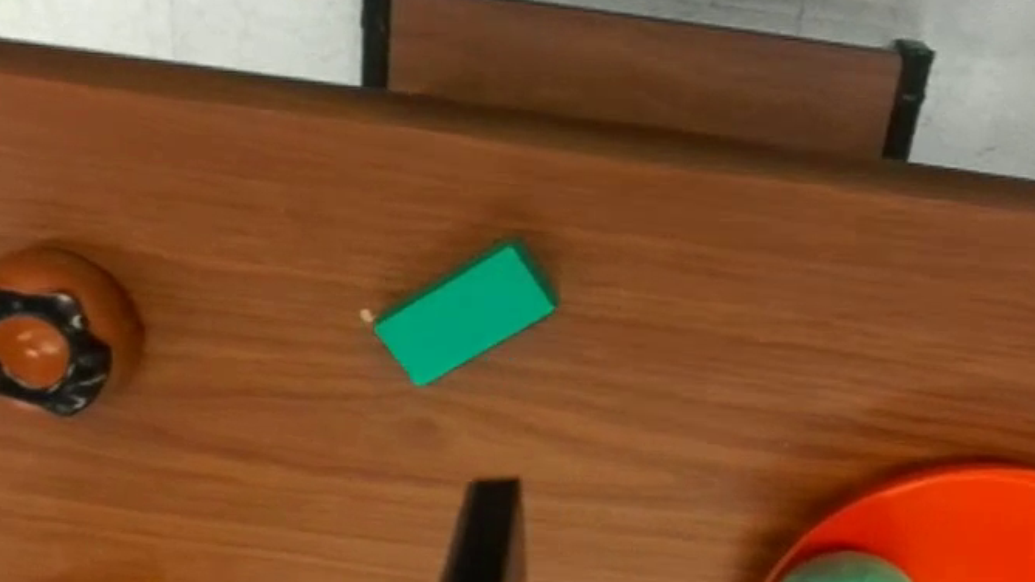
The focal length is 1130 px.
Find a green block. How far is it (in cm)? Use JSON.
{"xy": [491, 299], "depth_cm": 39.5}
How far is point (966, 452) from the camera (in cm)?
43.4
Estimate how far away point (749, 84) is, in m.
1.080
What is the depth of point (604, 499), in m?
0.449
